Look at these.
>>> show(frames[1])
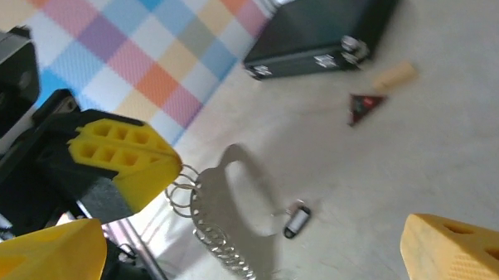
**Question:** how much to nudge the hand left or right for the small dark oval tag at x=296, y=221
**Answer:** 0.063 m to the right

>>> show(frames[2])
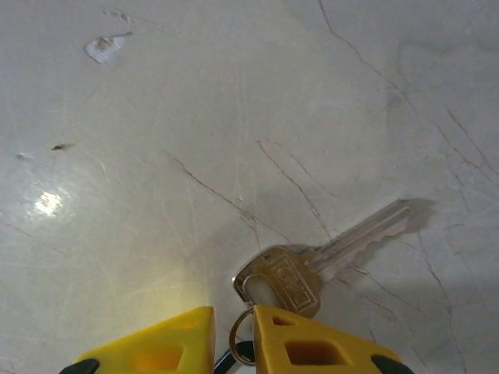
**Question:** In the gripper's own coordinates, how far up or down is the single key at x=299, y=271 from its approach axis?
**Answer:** 0.014 m up

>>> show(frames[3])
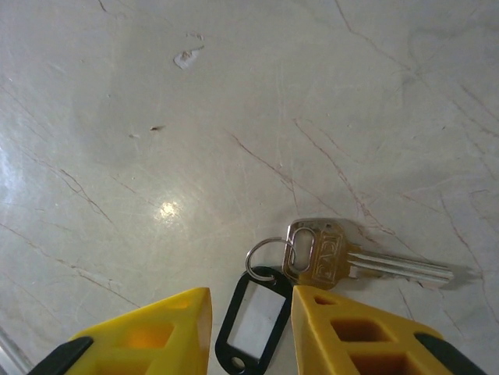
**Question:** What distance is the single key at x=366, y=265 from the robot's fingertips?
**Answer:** about 0.041 m

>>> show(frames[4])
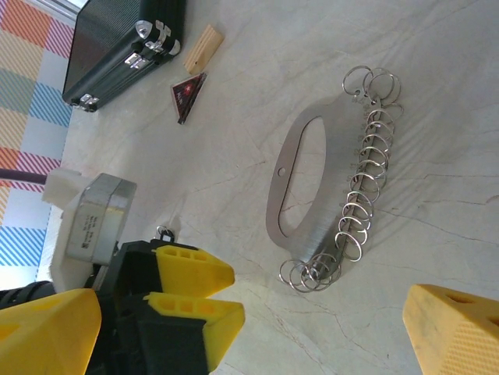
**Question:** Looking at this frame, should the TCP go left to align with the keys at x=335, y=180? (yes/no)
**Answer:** no

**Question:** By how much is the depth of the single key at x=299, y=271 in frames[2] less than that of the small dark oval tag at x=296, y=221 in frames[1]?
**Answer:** 0.343 m

